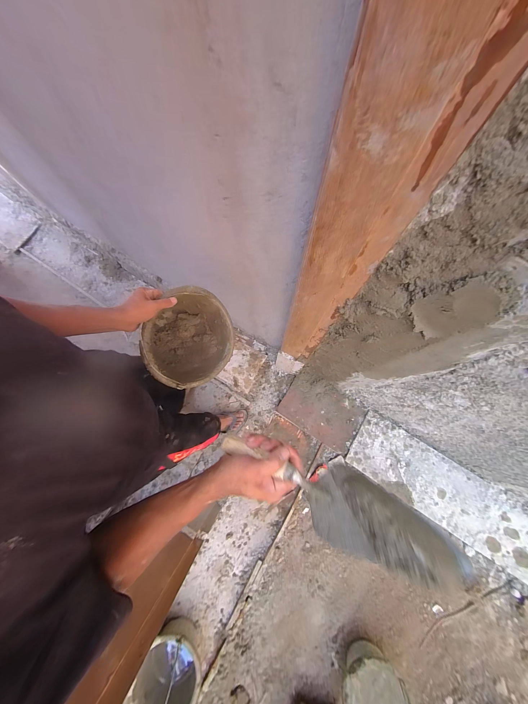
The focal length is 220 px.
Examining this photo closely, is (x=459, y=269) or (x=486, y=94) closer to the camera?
(x=486, y=94)

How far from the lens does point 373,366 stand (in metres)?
0.788

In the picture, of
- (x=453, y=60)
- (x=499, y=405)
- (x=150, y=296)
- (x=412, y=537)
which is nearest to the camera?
(x=453, y=60)

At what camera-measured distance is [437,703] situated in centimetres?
95.4

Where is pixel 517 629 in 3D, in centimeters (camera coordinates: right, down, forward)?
(114.0, 125.2, 100.6)

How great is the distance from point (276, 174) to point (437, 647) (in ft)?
6.212

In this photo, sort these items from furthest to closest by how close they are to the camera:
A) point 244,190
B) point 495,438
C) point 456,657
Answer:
1. point 456,657
2. point 495,438
3. point 244,190

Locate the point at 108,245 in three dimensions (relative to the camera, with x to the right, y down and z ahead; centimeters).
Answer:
(-103.2, -71.1, 148.5)

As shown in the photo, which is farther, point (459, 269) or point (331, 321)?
point (331, 321)

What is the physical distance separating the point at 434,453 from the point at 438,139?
1362 mm

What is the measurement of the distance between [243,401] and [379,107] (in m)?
1.192

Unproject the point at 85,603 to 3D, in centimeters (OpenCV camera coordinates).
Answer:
(-19.4, 27.4, 24.3)

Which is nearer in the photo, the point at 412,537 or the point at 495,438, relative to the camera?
the point at 412,537

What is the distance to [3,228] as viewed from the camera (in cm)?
166.8

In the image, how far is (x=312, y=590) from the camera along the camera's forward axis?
1.018 m

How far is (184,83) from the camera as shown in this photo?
366 mm

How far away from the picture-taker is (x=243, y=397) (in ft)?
4.171

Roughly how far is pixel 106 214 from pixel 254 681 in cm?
217.9

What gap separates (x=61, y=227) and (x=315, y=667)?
2901 millimetres

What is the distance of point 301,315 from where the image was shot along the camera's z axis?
2.137 feet

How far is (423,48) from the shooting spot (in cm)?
17.4

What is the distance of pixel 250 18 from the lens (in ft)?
0.851

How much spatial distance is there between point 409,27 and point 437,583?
0.463 meters
